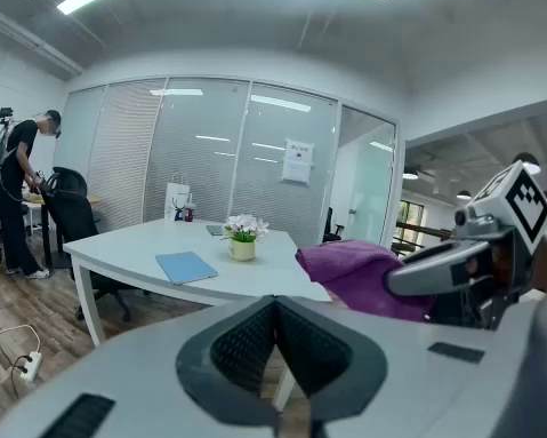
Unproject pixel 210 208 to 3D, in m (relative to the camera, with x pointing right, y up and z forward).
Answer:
(-0.726, 0.115, 1.923)

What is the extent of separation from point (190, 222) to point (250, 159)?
101.2cm

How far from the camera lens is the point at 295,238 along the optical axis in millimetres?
2028

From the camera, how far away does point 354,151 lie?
2.10 m

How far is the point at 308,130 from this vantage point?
1883 millimetres

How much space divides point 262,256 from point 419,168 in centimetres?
408.8

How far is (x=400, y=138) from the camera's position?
1.96 metres

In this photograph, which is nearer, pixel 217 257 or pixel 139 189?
pixel 217 257

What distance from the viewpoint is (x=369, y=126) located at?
6.728ft

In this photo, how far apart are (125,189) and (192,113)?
4.371ft

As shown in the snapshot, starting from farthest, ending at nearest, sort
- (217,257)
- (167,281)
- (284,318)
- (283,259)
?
(283,259) > (217,257) > (167,281) > (284,318)

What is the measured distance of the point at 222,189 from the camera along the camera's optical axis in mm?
1901

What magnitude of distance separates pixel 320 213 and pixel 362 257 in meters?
1.92

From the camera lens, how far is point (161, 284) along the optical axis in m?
0.45

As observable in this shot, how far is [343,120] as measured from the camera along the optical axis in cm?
198.3

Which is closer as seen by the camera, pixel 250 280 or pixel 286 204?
pixel 250 280

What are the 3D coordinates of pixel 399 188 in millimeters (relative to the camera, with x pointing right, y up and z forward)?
(1699, 399, 2007)

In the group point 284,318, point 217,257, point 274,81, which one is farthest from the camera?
point 274,81

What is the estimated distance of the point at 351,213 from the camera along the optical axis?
7.342 ft

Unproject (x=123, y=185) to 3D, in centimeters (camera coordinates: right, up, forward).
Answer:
(-199.0, 41.5, 184.0)

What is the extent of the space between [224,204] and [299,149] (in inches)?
42.57

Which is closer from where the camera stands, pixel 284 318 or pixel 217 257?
pixel 284 318

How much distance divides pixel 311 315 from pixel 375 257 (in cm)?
10.5
